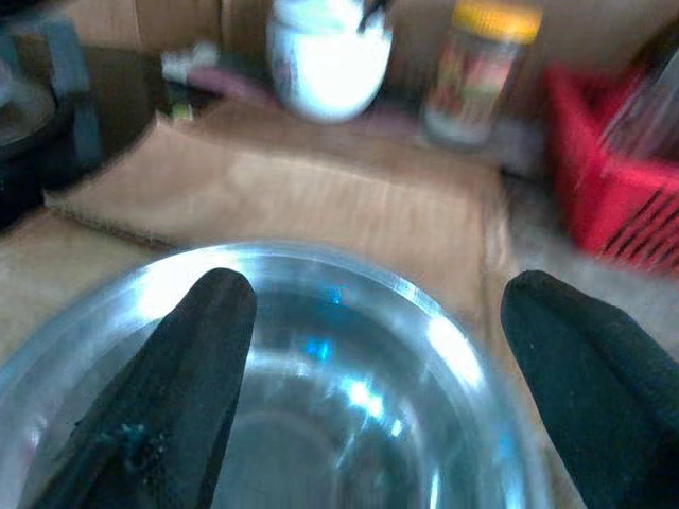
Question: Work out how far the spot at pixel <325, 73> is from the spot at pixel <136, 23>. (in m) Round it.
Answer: about 0.26 metres

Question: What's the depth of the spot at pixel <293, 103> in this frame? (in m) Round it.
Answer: about 0.39 metres

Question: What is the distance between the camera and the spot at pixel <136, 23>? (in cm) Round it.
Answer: about 48 centimetres

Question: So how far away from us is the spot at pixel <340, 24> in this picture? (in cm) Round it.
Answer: about 34 centimetres

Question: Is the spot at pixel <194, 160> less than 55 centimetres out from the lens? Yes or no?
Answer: yes

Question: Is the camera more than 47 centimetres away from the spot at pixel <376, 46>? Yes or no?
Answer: no

